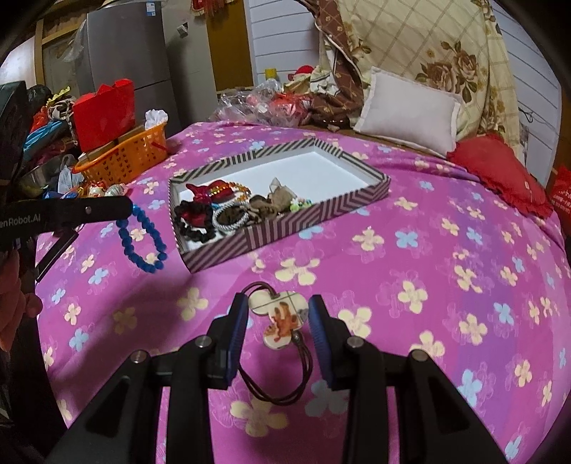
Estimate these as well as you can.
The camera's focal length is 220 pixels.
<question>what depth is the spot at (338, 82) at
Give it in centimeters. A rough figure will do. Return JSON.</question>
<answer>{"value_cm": 69}</answer>
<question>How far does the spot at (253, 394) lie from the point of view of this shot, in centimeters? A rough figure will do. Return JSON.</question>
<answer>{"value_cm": 15}</answer>
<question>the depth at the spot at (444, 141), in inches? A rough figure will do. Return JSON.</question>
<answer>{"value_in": 21}</answer>
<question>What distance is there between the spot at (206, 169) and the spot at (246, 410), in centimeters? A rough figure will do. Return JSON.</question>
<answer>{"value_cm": 39}</answer>
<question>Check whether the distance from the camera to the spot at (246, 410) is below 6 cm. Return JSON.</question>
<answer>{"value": false}</answer>
